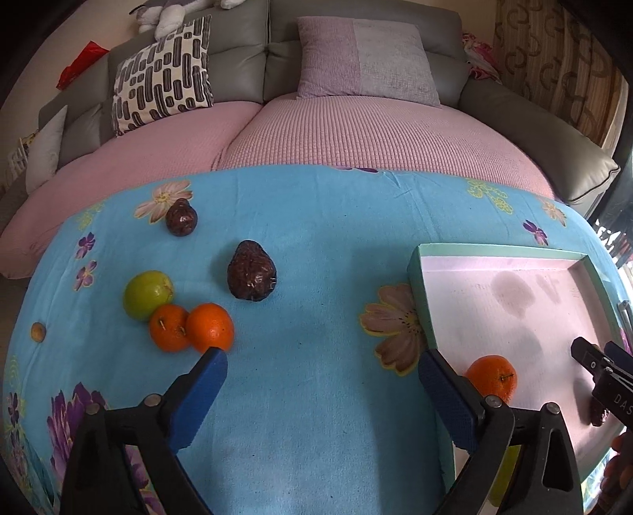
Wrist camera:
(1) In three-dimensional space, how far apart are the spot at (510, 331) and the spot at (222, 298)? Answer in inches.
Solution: 9.5 inches.
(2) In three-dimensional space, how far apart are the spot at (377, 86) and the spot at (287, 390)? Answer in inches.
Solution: 27.4 inches.
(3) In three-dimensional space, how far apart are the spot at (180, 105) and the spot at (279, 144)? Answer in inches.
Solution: 19.4 inches.
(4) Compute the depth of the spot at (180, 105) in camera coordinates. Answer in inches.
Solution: 19.7 inches.
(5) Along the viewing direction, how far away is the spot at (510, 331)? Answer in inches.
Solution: 6.2 inches.
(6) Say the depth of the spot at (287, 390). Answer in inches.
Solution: 5.6 inches.
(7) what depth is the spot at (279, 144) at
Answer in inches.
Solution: 13.6 inches.
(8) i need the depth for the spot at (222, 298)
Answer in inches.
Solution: 7.1 inches.
